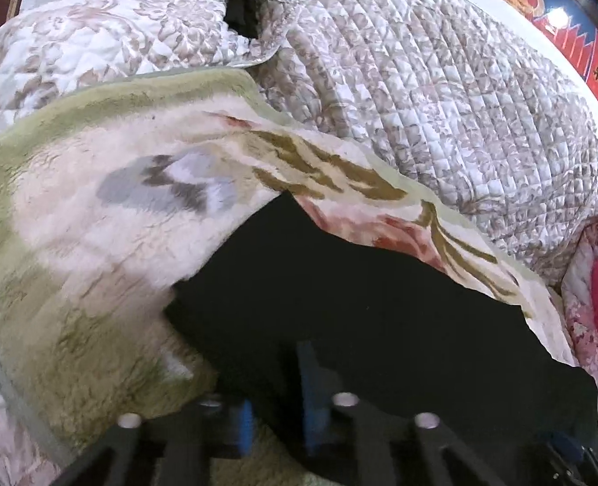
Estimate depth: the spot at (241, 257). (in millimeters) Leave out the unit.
145
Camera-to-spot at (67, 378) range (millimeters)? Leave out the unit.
61
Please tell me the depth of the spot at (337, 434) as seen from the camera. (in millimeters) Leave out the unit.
60
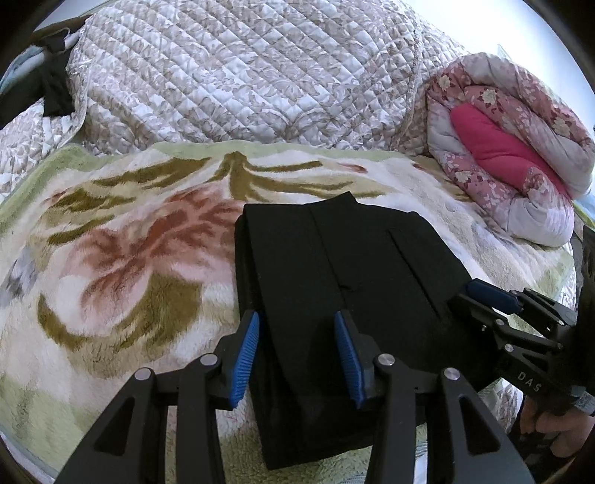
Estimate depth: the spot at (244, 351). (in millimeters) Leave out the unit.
86
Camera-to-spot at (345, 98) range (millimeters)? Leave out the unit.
389
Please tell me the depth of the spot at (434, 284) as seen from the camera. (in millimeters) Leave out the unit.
154
